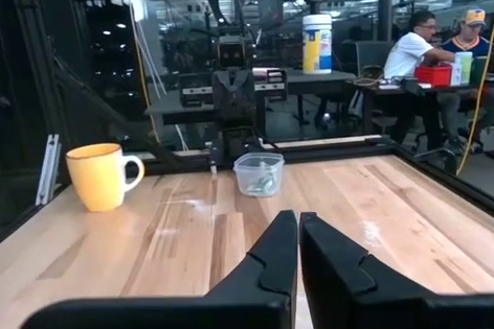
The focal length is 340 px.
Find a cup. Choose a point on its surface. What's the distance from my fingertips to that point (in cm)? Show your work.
Where the fingertips would meet: pixel (301, 224), depth ≈ 10.9 cm
Cup: pixel (97, 161), depth ≈ 54.3 cm
Forward = object depth − fingertip depth = 54.3 − 10.9 = 43.4 cm
Right of the fingertips ≈ -28.4 cm
Down from the fingertips ≈ -2.6 cm
Distance = √(forward² + right² + down²) = √(43.4² + (-28.4)² + (-2.6)²) = 51.9 cm
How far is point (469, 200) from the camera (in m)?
0.552
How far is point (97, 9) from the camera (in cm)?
315.4
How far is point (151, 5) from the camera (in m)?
3.226
